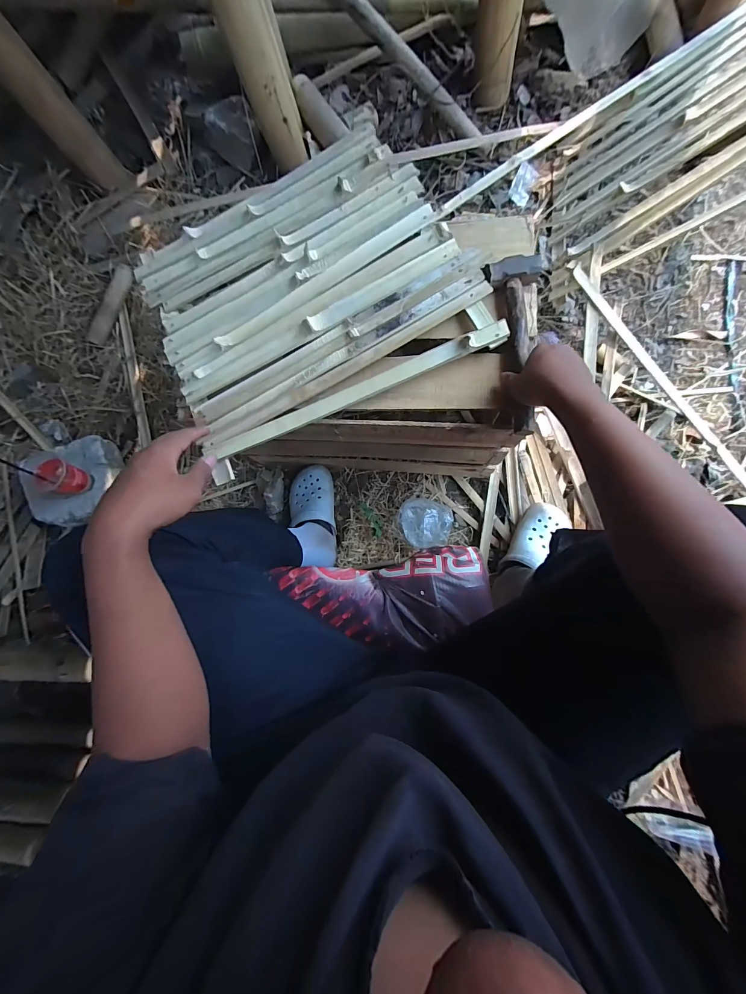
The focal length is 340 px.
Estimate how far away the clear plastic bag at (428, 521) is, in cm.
80.9
